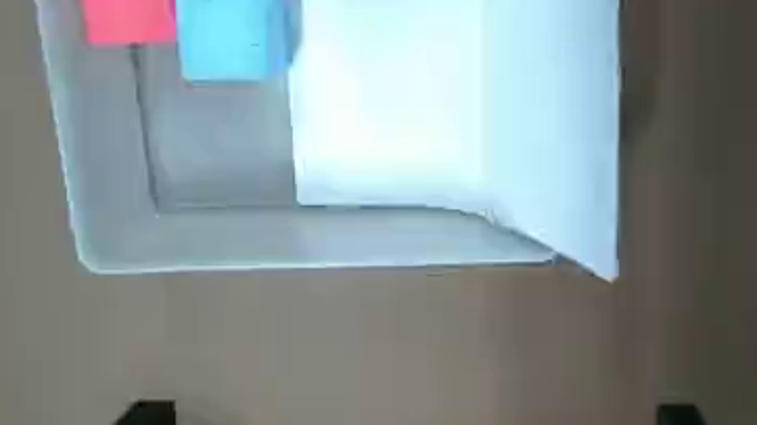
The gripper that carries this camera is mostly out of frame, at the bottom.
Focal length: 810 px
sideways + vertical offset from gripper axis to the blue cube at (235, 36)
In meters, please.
Go 0.150 meters left and 0.079 meters up.
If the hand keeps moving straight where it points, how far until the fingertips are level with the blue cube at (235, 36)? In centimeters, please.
Roughly 39.2 centimeters.
